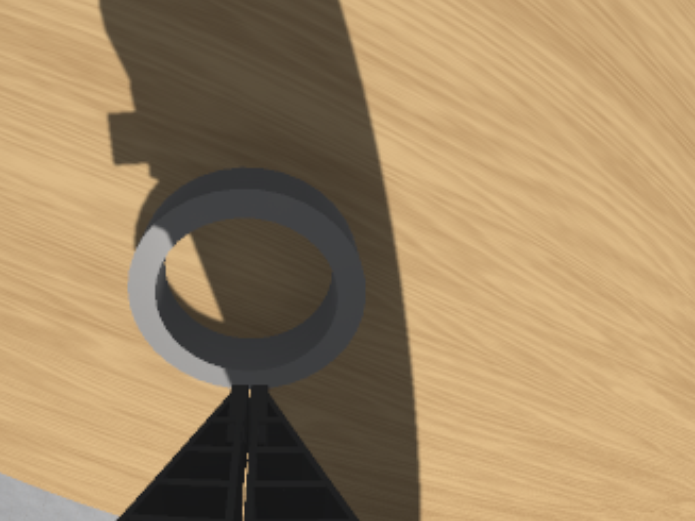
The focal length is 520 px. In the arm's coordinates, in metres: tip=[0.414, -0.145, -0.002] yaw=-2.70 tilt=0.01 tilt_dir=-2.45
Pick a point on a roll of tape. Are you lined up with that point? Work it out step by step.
Roll of tape: at (232, 351)
Going straight down, the gripper lands at: (257, 266)
Error right in the picture ≈ -0.012 m
Error up in the picture ≈ -0.040 m
Picture right, in the arm's axes = (cos(yaw), sin(yaw)) = (cos(-2.70), sin(-2.70)) = (-0.904, -0.427)
Picture up, in the arm's axes = (-sin(yaw), cos(yaw)) = (0.427, -0.904)
Move = error right × picture right + error up × picture up = -0.012 × (-0.904, -0.427) + (-0.040) × (0.427, -0.904) = (-0.006, 0.041) m
Goal = tip + move = (0.414, -0.145) + (-0.006, 0.041) = (0.408, -0.104) m
Distance to move = √((-0.006)² + 0.041²) = 0.041 m
Lined up (within 0.02 m)? 0.041 ≥ 0.02, so no
